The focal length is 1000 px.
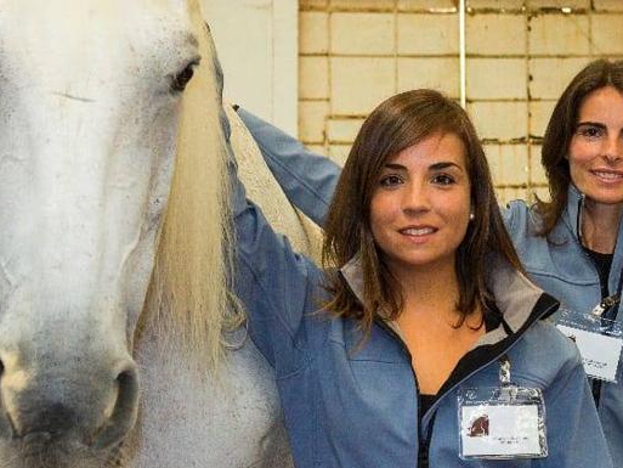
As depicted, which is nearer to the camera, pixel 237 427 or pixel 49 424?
pixel 49 424

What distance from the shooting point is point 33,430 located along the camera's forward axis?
42.2 inches

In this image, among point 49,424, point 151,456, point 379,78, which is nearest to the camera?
point 49,424

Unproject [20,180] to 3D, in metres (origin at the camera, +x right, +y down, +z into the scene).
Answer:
(-0.32, -0.06, 1.10)

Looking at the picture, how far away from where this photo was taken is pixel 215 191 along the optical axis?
1.38m

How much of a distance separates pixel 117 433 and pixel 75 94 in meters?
0.38

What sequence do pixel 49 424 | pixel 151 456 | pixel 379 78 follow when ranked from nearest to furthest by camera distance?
pixel 49 424
pixel 151 456
pixel 379 78

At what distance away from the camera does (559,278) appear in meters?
1.94

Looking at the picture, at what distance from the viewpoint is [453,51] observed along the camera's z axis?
20.4ft

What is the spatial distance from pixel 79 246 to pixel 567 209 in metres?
1.21

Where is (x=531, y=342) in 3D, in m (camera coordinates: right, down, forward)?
(0.33, 0.16, 1.49)

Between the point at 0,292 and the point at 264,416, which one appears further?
the point at 264,416

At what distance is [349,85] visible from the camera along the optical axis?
615cm

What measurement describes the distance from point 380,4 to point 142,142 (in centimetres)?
522

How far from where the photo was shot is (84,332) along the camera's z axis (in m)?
1.05

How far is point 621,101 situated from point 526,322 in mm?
715

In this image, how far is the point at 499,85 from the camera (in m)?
6.24

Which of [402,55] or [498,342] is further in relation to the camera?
[402,55]

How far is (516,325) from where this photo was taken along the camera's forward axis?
1.44m

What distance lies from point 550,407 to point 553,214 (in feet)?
2.01

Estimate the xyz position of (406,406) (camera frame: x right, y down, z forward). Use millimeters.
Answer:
(135, 245, 1420)

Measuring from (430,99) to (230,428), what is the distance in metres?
0.59

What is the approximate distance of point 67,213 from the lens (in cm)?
107
